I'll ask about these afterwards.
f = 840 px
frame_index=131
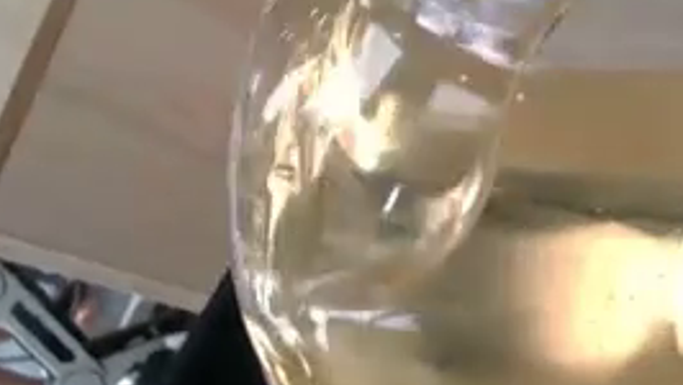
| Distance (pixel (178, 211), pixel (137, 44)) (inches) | 6 |
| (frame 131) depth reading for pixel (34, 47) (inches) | 27 |
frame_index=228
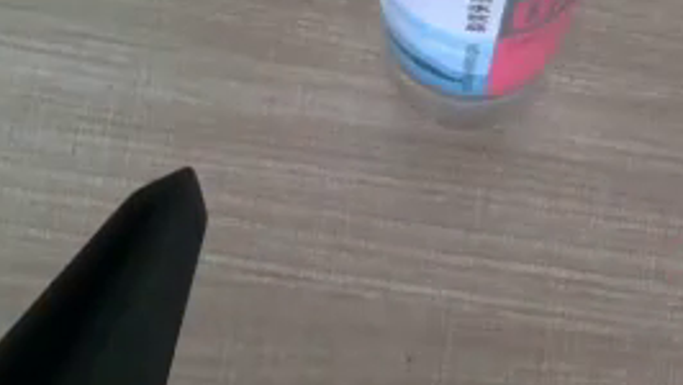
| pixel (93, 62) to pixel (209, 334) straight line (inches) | 4 |
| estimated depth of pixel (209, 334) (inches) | 13 |
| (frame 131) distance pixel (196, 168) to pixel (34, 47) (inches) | 6 |
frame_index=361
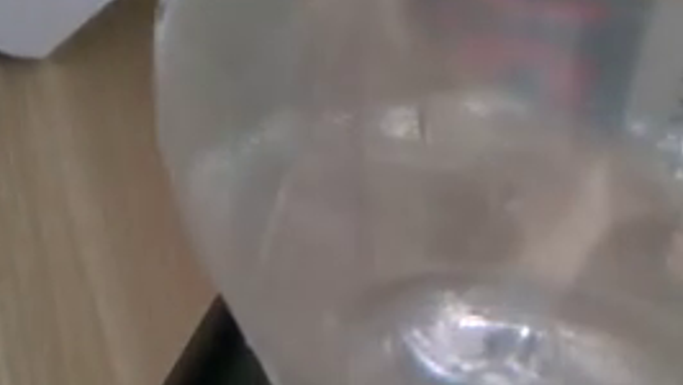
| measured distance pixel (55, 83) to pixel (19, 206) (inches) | 3 |
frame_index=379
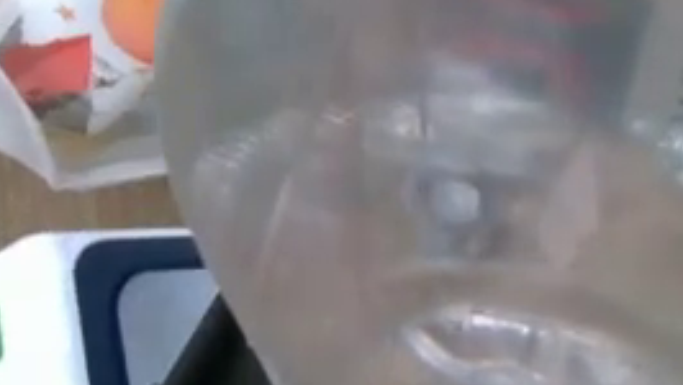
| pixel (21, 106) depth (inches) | 12 |
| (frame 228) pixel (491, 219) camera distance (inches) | 13 |
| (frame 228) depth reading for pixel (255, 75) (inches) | 13 |
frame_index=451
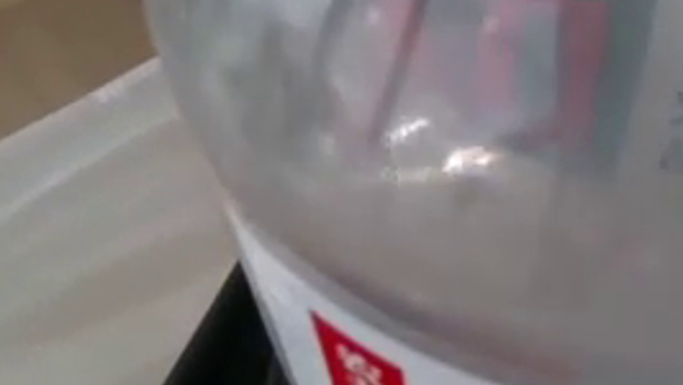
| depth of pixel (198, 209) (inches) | 11 |
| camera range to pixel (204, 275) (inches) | 12 |
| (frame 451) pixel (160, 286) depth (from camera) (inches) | 11 |
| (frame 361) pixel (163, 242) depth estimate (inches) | 18 |
